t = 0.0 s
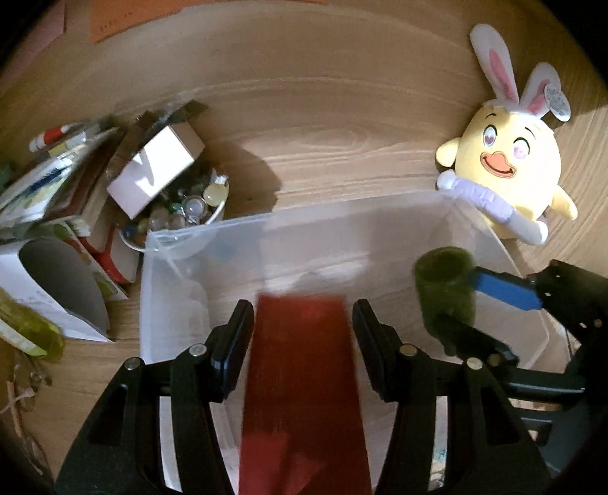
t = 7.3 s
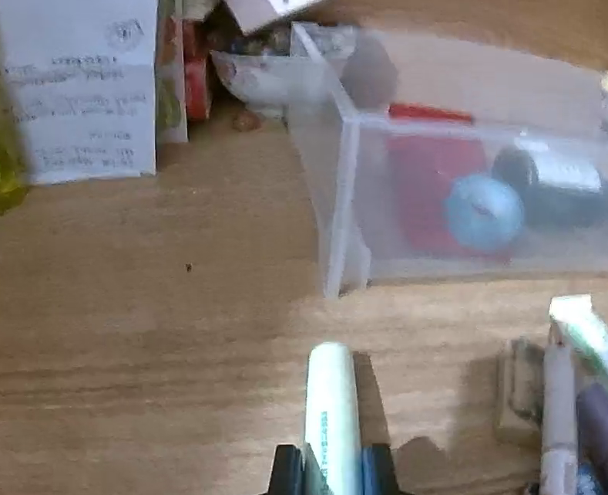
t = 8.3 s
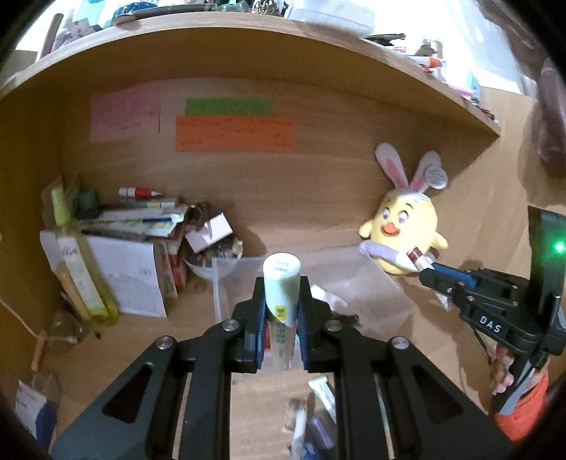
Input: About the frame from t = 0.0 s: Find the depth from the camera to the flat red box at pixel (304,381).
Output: about 8.6 centimeters
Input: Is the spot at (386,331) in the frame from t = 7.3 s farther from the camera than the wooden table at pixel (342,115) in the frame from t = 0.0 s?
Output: no
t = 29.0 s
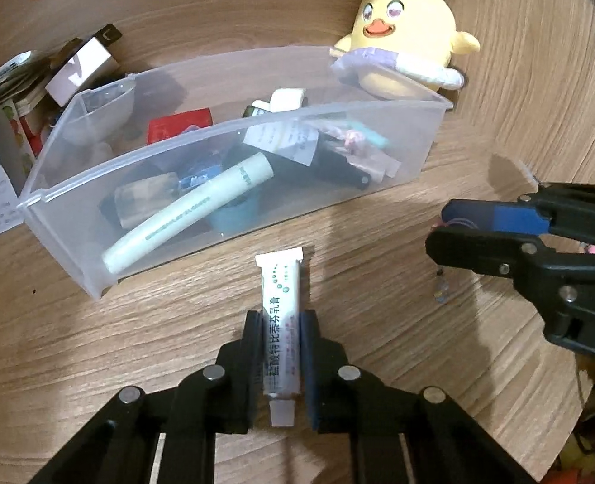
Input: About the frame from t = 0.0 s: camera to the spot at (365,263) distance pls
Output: about 21.3 centimeters
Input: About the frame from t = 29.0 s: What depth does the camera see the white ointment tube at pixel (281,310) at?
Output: about 12.1 centimeters
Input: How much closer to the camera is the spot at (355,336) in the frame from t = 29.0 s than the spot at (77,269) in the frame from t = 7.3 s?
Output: 7.6 centimeters
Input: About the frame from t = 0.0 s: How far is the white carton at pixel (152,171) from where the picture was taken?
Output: about 13.5 centimeters
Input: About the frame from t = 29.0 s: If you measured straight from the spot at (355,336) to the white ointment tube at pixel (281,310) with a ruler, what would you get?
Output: about 4.0 centimeters
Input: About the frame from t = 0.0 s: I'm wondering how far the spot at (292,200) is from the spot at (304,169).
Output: about 4.0 centimeters
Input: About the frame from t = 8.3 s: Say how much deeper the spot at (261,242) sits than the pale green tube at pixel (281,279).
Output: about 36.5 centimeters
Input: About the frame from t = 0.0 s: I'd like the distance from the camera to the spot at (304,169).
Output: about 26.1 centimeters
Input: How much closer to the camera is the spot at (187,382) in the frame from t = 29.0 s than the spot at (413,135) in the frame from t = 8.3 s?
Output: 34.3 centimeters
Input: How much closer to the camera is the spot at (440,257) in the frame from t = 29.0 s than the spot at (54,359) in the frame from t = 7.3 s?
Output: 4.9 centimeters
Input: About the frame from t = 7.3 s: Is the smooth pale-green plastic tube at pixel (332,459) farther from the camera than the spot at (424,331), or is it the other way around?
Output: the spot at (424,331)
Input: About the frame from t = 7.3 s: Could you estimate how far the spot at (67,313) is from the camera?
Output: about 18.3 centimeters
